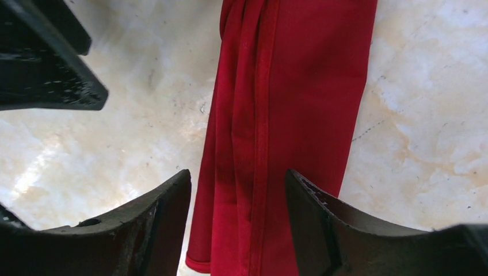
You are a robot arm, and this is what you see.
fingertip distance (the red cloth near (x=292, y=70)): 68 mm
